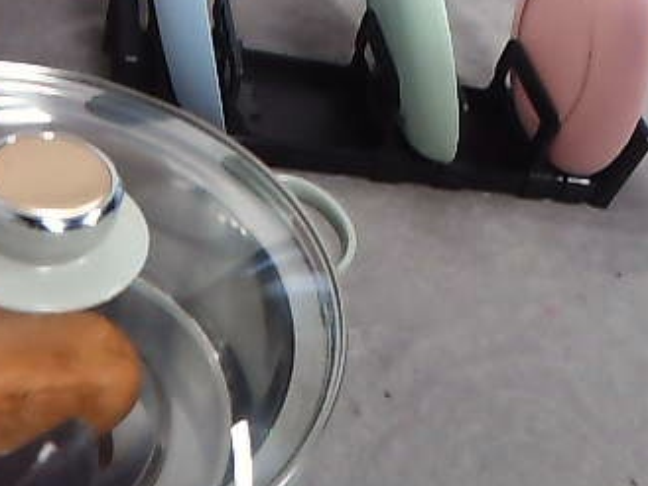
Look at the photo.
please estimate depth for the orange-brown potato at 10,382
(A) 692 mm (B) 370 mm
B
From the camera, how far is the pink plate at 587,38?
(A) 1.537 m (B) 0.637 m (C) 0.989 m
B
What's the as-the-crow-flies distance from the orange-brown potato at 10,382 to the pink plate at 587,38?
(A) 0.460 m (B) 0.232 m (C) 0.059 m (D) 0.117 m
A
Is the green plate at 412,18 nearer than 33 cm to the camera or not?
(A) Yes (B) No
B
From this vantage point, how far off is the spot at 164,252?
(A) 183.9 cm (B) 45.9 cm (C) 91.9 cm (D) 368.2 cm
B
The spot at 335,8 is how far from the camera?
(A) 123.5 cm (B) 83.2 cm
B
